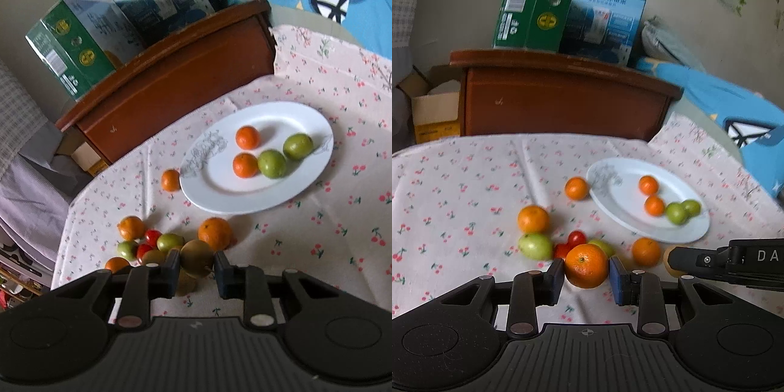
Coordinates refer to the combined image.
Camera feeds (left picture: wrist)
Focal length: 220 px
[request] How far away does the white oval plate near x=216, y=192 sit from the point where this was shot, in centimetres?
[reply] 25.4
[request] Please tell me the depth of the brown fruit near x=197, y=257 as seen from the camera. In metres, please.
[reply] 0.135
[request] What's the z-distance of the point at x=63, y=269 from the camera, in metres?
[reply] 0.332
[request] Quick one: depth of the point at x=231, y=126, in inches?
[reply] 12.8
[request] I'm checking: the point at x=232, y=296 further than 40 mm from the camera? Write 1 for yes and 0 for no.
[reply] 1
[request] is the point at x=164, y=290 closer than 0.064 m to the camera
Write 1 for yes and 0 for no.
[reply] 0
